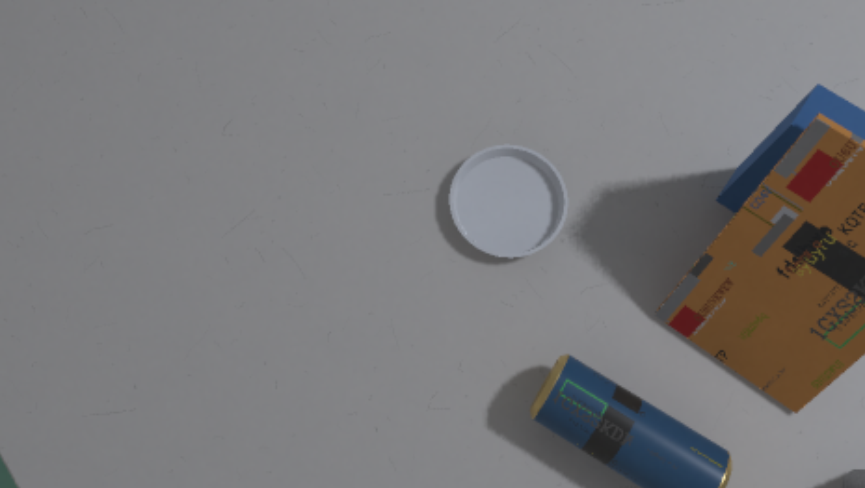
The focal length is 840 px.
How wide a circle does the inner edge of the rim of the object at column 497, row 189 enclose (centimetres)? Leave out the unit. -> 9
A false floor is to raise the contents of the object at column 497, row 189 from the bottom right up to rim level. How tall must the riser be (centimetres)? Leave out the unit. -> 1
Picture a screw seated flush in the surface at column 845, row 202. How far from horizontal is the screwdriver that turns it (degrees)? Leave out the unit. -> 33
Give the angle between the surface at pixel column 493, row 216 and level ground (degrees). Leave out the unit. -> 0
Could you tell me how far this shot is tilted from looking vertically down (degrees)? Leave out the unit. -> 15
